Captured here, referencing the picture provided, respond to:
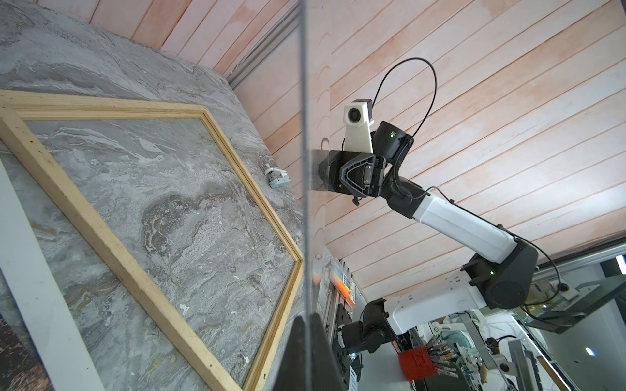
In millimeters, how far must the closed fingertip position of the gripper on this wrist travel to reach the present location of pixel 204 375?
255

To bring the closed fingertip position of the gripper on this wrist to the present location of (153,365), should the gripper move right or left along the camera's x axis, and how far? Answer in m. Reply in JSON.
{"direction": "left", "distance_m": 0.163}

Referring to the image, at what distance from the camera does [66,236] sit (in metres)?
0.22

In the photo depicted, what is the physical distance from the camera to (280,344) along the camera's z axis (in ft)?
1.30

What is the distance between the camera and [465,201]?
709 mm

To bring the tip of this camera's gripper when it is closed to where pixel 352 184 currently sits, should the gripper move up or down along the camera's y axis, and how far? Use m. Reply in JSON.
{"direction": "up", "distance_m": 0.076}

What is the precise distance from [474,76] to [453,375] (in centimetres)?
94.3

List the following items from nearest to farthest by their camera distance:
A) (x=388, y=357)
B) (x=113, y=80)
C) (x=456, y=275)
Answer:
(x=113, y=80)
(x=456, y=275)
(x=388, y=357)

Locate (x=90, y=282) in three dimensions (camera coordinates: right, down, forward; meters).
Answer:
(-0.220, 0.076, 0.223)

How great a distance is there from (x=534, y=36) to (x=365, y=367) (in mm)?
943

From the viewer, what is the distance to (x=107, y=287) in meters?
0.23

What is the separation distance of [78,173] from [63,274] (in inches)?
4.46

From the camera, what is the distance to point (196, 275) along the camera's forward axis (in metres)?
0.32

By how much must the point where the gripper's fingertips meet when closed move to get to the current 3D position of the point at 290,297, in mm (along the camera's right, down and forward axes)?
(-32, 132, 355)

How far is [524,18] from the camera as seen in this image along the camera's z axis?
1.857 feet

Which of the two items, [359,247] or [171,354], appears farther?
[359,247]

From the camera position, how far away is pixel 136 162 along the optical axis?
32.5 cm

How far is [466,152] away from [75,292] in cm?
88.0

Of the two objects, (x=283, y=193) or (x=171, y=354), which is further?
(x=283, y=193)

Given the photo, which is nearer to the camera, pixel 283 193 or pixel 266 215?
pixel 266 215

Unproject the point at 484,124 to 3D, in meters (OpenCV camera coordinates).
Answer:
(0.522, -0.211, 0.644)

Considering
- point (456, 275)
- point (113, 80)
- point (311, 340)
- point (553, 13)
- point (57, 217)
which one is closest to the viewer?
point (311, 340)

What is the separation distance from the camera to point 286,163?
82.1cm

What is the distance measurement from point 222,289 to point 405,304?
40.2cm

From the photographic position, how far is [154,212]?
0.31 metres

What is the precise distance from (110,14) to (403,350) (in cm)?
127.1

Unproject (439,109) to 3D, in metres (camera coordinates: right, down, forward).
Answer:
(0.401, -0.259, 0.659)
